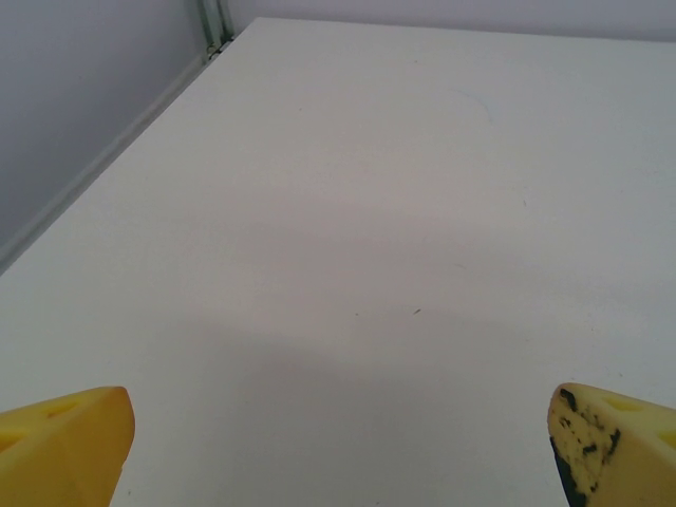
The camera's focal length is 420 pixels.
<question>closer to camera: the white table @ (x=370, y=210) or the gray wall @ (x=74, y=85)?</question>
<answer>white table</answer>
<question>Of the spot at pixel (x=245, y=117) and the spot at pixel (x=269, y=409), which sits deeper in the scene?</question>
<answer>spot at pixel (x=245, y=117)</answer>
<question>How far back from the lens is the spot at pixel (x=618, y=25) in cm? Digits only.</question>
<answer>37.8</answer>
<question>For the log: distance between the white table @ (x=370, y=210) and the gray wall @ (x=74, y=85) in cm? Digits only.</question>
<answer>27.0</answer>
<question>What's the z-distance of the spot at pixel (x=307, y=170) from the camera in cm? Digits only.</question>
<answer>28.3</answer>
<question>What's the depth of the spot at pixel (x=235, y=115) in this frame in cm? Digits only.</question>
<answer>33.4</answer>
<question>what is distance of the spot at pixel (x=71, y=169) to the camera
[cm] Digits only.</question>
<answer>34.0</answer>
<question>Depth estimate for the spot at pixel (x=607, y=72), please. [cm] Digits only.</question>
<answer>34.0</answer>
